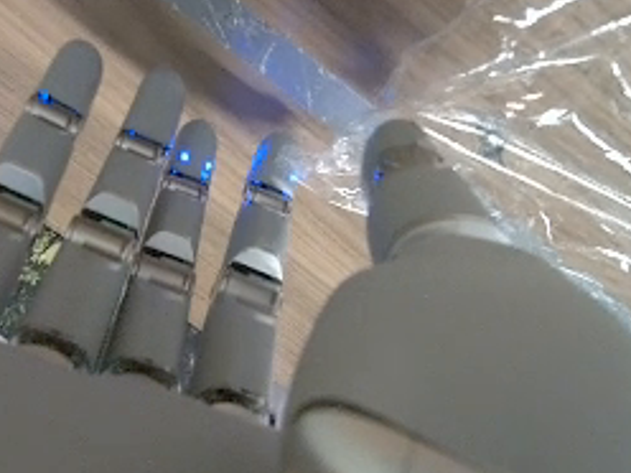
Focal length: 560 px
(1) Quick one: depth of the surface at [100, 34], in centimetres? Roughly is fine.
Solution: 19
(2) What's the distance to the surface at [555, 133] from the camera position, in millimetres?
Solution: 158
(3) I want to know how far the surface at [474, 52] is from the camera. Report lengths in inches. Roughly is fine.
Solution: 6
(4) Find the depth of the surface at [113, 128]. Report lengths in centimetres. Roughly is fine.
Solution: 24
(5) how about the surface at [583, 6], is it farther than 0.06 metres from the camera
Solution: yes
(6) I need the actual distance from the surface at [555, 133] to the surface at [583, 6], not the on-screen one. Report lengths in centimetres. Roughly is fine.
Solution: 3
